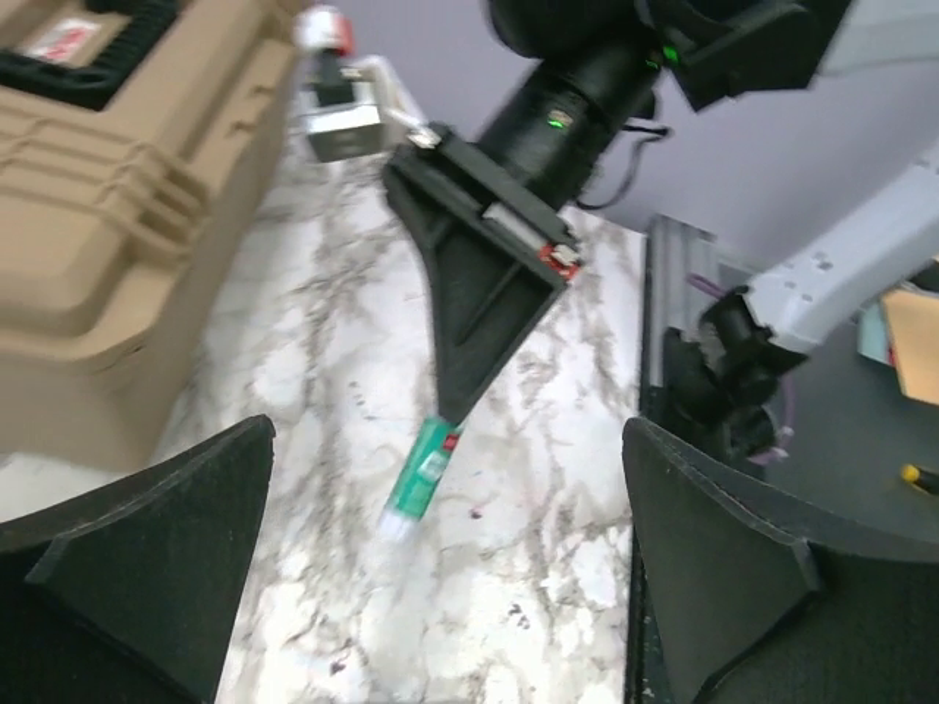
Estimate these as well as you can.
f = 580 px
* **the green-and-white glue stick located at (x=429, y=458) fingertip range:** 128 millimeters.
